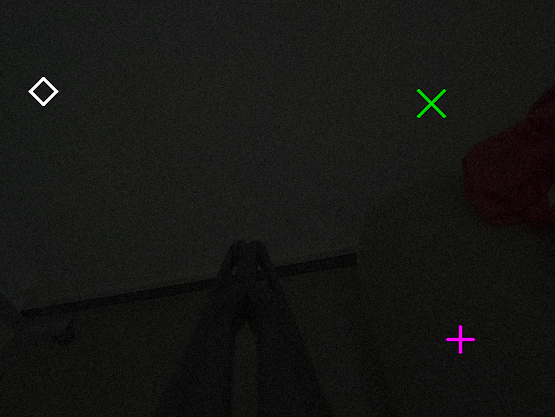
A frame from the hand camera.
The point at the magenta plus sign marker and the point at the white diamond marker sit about 85 cm from each other.
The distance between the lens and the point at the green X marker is 62 cm.
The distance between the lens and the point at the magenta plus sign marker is 24 cm.
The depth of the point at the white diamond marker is 59 cm.
